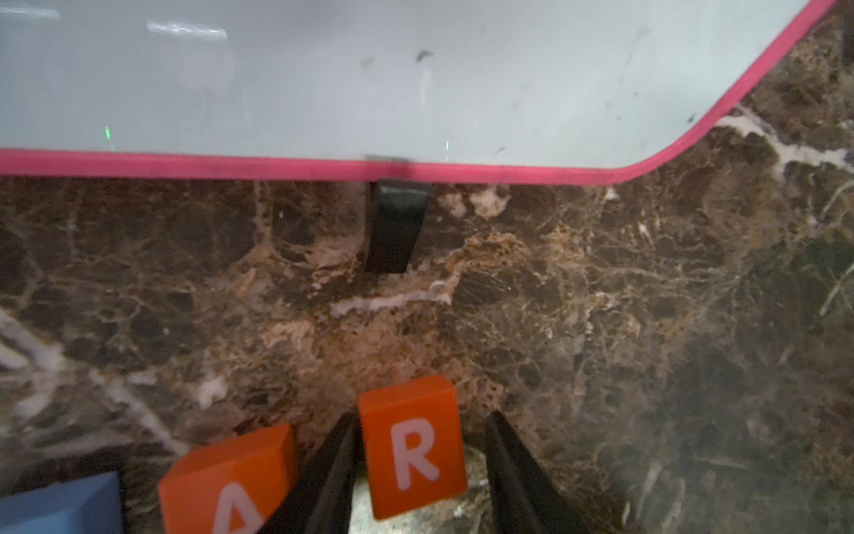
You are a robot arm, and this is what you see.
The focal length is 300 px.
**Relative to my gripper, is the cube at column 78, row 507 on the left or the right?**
Left.

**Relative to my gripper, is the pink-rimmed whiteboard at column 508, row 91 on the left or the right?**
Right.

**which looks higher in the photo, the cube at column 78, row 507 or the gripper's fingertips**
The gripper's fingertips.

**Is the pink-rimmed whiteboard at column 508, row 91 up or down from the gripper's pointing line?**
Up.

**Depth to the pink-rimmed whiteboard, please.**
7.4 cm.

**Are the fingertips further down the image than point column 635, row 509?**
No.

